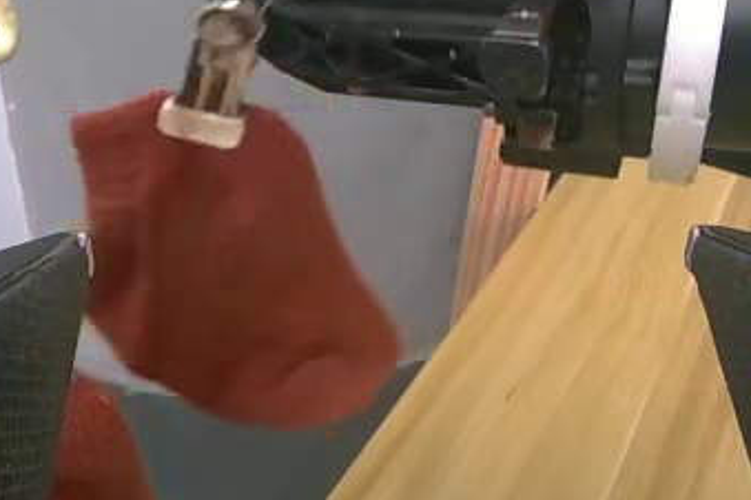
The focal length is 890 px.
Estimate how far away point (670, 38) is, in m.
0.171
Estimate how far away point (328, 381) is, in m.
0.259
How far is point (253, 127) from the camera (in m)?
0.207
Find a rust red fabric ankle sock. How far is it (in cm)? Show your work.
Location: (229, 295)
Opposite edges: (95, 322), (326, 210)
Apparent size = sqrt((326 - 95)^2 + (322 - 210)^2) = 257 px
Actual size ≈ 7.0 cm
Depth = focal length * actual size / apparent size = 890 * 7.0 / 257 = 24.2 cm
